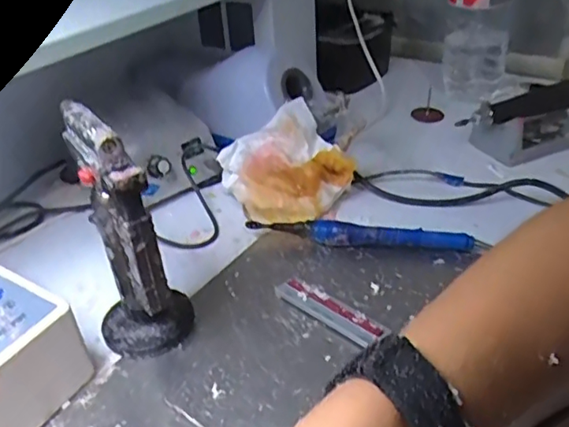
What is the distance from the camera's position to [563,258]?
241 millimetres

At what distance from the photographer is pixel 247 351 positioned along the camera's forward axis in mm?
359

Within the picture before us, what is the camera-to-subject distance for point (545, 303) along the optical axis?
0.754 ft

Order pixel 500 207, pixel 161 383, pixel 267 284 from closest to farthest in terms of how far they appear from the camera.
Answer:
pixel 161 383 < pixel 267 284 < pixel 500 207

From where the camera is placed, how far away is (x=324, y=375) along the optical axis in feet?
1.123

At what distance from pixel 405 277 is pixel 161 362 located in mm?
179

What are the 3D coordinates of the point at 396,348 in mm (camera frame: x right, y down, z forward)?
(38, 47, 197)

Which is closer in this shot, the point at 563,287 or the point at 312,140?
the point at 563,287

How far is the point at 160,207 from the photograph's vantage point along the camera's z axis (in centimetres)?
51.5

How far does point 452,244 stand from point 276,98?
8.72 inches

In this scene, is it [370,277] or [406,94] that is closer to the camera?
[370,277]

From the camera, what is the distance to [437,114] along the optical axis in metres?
0.658

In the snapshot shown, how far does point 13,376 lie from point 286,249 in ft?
0.710

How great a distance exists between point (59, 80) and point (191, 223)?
11.75 inches

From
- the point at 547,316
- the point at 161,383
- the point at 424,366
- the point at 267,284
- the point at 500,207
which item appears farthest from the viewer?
the point at 500,207

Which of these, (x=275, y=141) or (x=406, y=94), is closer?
(x=275, y=141)

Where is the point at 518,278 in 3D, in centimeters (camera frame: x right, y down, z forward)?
(9.7, 2.7, 23.8)

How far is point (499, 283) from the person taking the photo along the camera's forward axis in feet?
0.775

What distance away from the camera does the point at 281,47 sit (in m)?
0.631

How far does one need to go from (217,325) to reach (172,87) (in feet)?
1.004

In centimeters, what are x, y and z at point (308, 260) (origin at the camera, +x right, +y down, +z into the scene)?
(1.8, 3.6, 43.8)

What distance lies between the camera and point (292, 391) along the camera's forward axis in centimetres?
33.1

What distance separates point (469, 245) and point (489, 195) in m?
0.075
